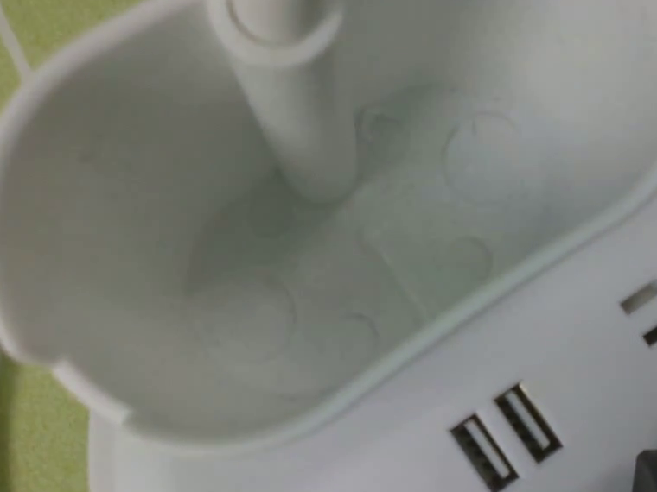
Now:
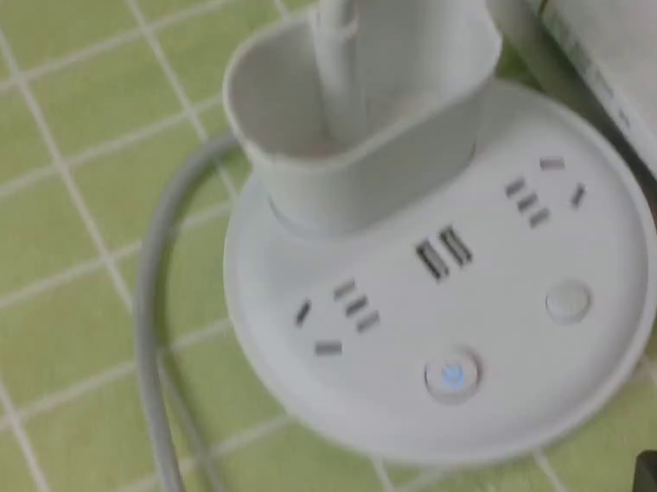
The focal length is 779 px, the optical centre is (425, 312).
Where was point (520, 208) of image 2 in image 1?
[650, 342]
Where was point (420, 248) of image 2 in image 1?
[462, 428]
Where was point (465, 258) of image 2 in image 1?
[547, 446]
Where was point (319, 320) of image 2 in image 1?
out of view
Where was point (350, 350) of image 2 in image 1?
out of view
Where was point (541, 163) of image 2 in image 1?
out of view
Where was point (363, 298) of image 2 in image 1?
out of view
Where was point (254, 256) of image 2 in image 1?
[142, 450]
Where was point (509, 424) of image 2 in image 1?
out of view
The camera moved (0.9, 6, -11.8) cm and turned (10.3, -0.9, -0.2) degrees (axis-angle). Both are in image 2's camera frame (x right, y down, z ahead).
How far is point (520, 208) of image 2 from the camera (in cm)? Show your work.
Same point in image 1: (650, 342)
Lens distortion: small
With the camera's turn undone = (650, 342) rotated by (-10.3, 0.9, 0.2) degrees = (669, 486)
Disparity in y = 486 - 208 = 278 px
Pixels from centre = 486 - 312 = 174 px
Depth = (focal length · move down - pixels from centre · move ahead) / disparity = (779 · 6 - 174 · (-11.8)) / 278 = (4674 - (-2053.2)) / 278 = 6727.2 / 278 = 24.2 cm
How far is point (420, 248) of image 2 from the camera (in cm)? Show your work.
Same point in image 1: (462, 428)
Lens distortion: small
With the camera's turn undone = (462, 428) rotated by (-10.3, 0.9, 0.2) degrees = (476, 577)
Disparity in y = 577 - 248 = 329 px
Pixels from centre = 577 - 312 = 265 px
Depth = (focal length · move down - pixels from centre · move ahead) / disparity = (779 · 6 - 265 · (-11.8)) / 329 = (4674 - (-3127)) / 329 = 7801 / 329 = 23.7 cm
